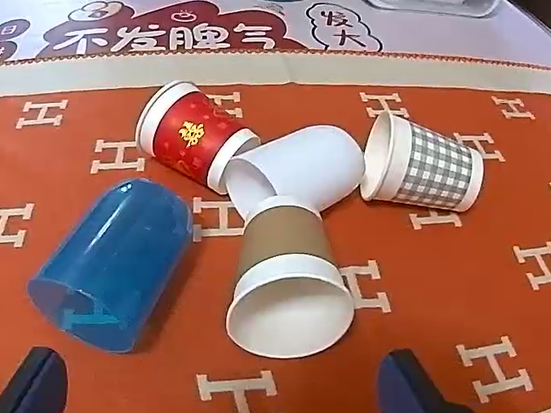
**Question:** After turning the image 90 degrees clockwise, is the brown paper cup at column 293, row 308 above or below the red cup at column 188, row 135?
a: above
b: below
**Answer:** b

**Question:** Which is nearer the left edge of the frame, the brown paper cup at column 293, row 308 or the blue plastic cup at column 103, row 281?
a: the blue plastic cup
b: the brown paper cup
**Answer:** a

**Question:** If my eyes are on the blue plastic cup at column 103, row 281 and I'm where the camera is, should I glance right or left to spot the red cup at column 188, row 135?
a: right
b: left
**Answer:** a

